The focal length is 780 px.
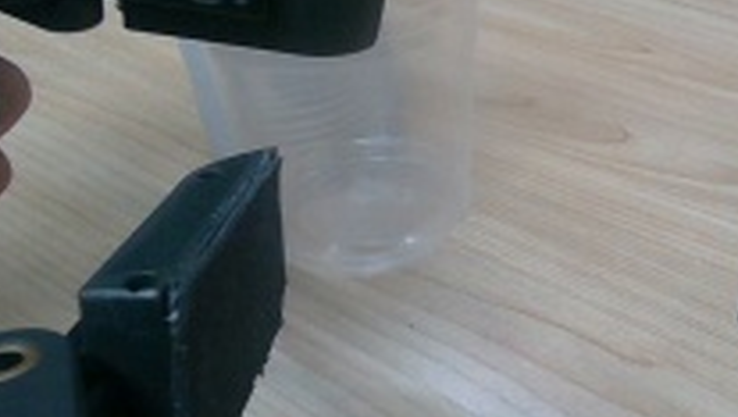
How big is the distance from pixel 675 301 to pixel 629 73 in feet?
0.416

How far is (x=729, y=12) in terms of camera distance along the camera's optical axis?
13.89 inches

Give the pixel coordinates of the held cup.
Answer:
[369, 133]

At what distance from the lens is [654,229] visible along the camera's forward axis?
25.4cm

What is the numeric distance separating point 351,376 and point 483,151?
108 millimetres

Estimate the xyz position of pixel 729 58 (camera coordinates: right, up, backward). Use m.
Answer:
(0.159, 0.066, -0.325)

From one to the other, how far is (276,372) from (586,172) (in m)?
0.131

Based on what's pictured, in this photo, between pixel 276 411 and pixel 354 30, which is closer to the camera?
pixel 354 30

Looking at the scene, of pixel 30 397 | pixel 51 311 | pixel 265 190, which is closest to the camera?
pixel 30 397

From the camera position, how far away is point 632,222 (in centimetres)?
25.8

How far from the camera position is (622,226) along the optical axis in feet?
0.846

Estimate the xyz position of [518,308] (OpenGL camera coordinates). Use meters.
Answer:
(0.047, -0.031, -0.237)

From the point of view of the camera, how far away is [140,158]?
0.311 metres

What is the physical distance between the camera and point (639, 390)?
21.1cm

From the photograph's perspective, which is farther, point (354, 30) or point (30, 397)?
point (354, 30)

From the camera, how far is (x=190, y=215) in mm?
86

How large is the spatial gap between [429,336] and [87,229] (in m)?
0.130

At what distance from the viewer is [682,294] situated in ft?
0.768
